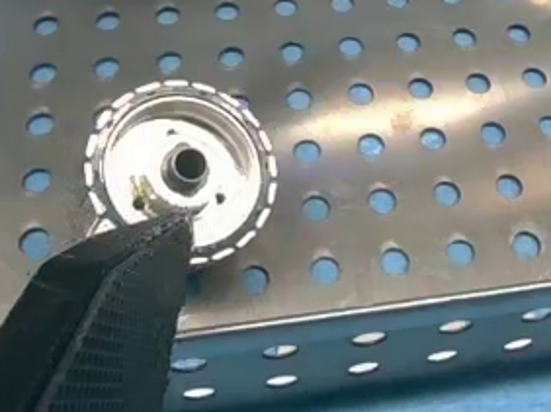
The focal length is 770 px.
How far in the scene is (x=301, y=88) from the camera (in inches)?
7.82

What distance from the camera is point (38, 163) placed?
0.617 ft

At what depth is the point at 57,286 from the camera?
7.9 cm

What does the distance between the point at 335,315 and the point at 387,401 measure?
0.095 feet

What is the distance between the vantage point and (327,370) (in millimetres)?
169

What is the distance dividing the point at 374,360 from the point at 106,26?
112 millimetres

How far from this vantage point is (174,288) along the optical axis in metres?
0.103

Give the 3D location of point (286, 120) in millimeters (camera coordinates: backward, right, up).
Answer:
(-193, 3, 22)

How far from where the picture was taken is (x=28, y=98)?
196 millimetres

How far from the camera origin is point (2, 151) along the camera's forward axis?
190 mm

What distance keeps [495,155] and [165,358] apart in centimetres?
12.0

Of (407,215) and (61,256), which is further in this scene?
(407,215)

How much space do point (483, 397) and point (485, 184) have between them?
5.0cm

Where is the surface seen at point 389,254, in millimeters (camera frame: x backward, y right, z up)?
(-173, 26, -11)

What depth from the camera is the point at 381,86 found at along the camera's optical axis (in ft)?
0.659

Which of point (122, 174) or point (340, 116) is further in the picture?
point (340, 116)

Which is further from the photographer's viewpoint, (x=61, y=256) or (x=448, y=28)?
(x=448, y=28)

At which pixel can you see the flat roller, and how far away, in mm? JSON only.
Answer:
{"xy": [180, 170], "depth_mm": 153}
